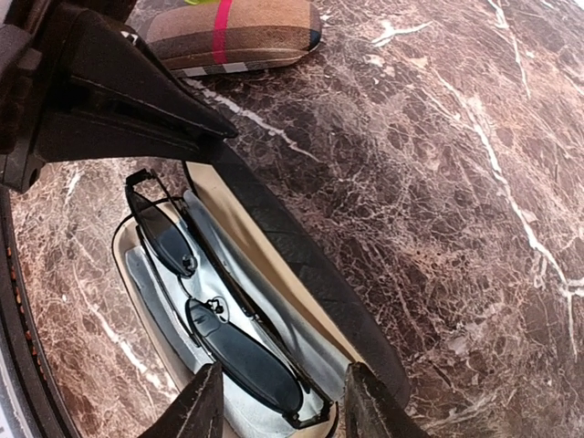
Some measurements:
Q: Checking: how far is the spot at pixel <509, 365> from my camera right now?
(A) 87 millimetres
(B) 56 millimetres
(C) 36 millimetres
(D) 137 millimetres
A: D
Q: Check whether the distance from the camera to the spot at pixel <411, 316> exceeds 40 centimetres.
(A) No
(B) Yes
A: A
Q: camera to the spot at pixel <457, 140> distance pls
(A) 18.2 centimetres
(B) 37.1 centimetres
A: A
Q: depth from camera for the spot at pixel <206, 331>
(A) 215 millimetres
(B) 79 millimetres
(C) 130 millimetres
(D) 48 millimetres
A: C
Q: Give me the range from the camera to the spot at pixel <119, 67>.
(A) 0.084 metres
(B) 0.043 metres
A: A
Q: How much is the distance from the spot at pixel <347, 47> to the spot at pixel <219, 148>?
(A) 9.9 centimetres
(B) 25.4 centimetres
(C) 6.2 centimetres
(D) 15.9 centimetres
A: D
